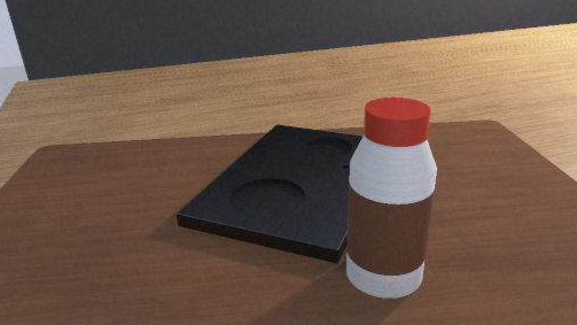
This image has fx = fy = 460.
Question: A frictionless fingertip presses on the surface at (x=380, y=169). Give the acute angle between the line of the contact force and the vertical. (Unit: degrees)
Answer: 67

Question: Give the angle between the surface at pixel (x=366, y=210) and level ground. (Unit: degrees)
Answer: 90

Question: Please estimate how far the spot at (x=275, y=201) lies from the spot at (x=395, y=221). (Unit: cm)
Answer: 11

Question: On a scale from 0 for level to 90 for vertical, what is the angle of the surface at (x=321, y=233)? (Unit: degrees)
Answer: 0

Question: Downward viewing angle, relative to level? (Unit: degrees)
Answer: 27

